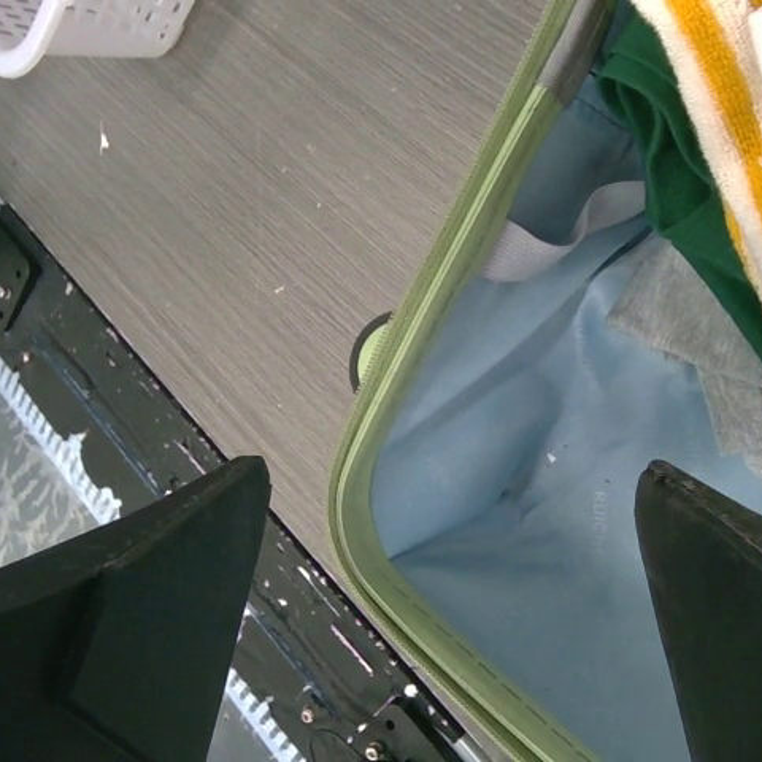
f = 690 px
Which should be considered farther from the gripper's fingertips, the grey garment at (667, 313) or the yellow-striped cloth at (723, 86)? the grey garment
Is the straight-line separation between the green garment at (638, 86) and the gripper's fingertips at most 9 in? Return a boolean. true
